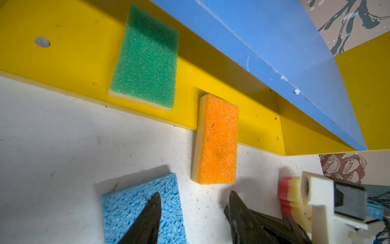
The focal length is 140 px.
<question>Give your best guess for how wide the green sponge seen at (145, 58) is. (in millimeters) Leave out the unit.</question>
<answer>67</answer>
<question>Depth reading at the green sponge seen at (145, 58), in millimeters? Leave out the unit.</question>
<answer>161</answer>
